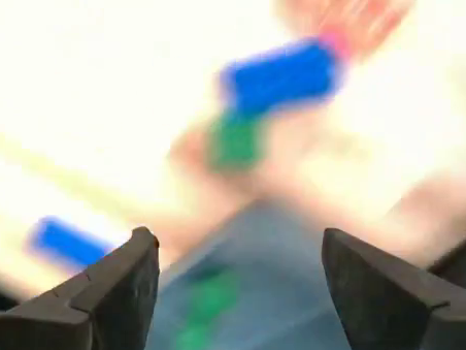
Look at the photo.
* **the blue block at 291,75 - width:** 0.03 meters.
* **the blue block at 291,75 max extent:** 0.07 meters.
